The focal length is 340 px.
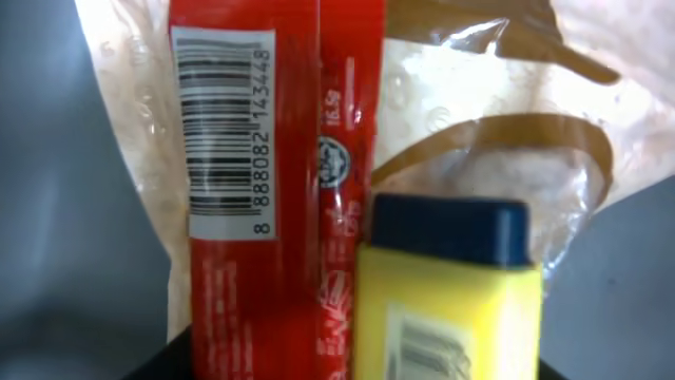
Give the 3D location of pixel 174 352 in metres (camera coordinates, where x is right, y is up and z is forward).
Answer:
(-0.030, -0.029, 0.062)

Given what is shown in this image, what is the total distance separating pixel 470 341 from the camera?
0.162ft

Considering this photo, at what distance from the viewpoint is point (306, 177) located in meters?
0.059

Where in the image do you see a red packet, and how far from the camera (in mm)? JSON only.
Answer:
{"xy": [248, 306], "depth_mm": 58}

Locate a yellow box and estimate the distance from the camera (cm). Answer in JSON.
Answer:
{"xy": [448, 306], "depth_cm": 5.2}

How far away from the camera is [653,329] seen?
0.119 meters

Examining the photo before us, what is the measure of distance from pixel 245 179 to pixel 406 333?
3.6 centimetres

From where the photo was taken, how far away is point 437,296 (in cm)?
5.3

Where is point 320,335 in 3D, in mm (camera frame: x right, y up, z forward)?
(-3, -25, 60)

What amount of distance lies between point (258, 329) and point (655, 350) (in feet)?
0.467

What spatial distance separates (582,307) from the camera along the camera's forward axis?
0.119 meters

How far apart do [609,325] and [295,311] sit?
0.122 m

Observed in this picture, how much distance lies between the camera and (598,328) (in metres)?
0.120

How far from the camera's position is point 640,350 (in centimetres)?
12.0

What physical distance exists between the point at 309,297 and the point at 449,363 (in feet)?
0.081

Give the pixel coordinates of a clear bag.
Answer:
(496, 116)

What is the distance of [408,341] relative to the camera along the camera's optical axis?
0.055 meters
